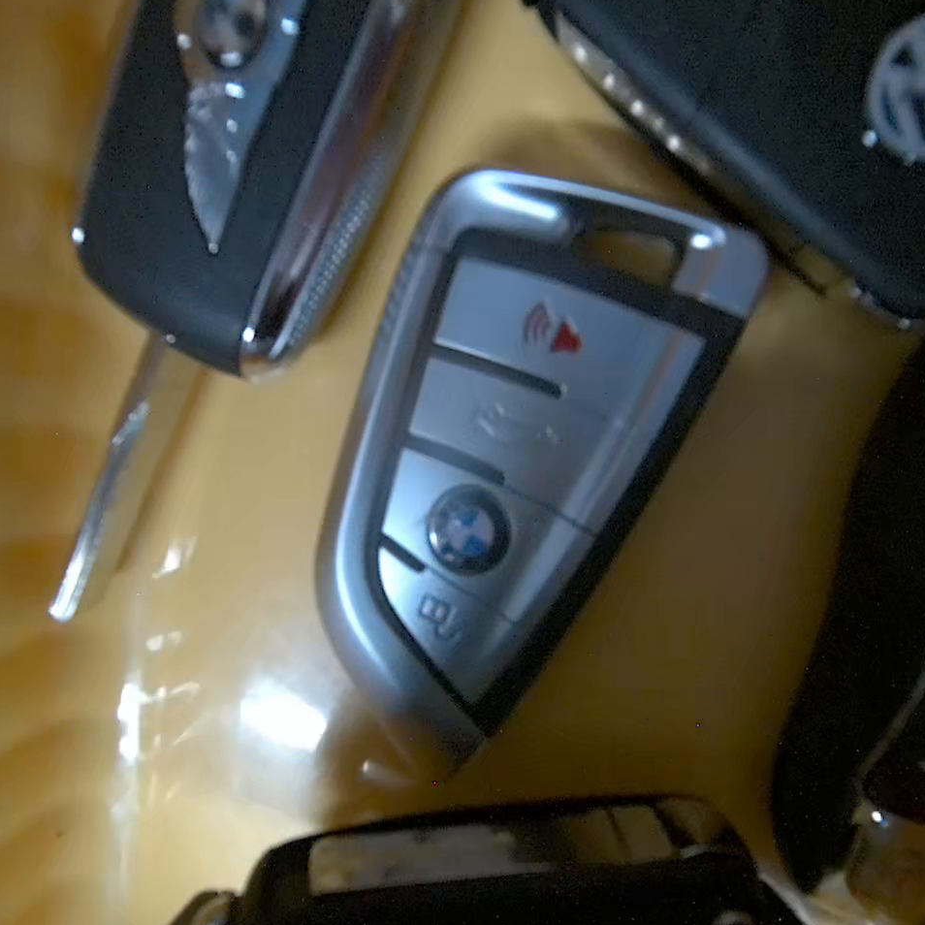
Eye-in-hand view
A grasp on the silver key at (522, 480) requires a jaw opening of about 3.8 cm.
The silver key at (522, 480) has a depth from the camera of 8.0 cm.
